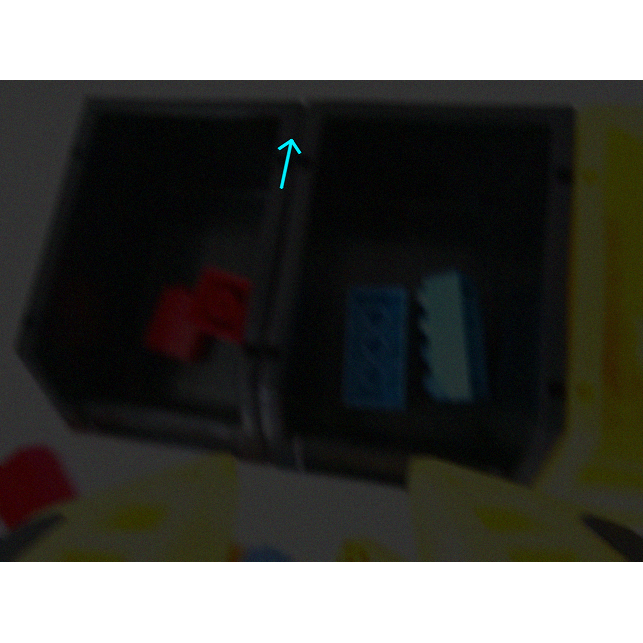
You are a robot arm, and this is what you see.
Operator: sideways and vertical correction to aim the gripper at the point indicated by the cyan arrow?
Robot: 1.6cm left / 7.3cm up
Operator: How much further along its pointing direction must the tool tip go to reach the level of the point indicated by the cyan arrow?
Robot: ~13.5cm
